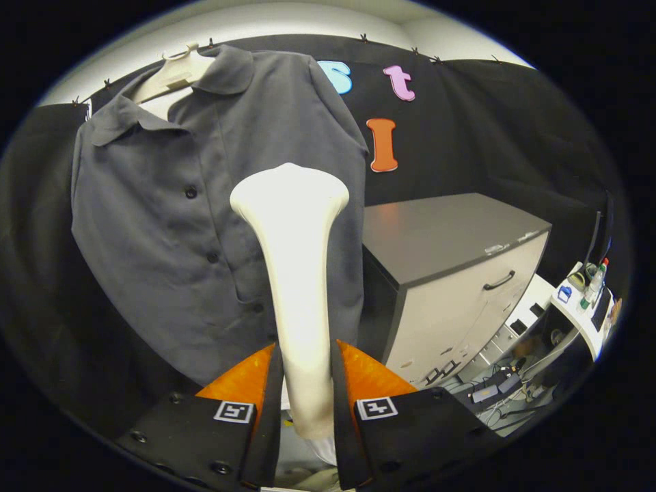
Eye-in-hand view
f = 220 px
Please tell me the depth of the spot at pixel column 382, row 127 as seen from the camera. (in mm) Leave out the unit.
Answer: 997
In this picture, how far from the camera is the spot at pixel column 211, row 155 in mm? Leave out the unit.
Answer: 219
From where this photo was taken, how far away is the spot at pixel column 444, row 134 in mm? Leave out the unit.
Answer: 1119
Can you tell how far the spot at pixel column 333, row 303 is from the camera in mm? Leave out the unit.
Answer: 346
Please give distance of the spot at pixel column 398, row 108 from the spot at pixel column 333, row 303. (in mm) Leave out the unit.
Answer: 1219
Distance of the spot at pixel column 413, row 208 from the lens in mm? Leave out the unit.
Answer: 536
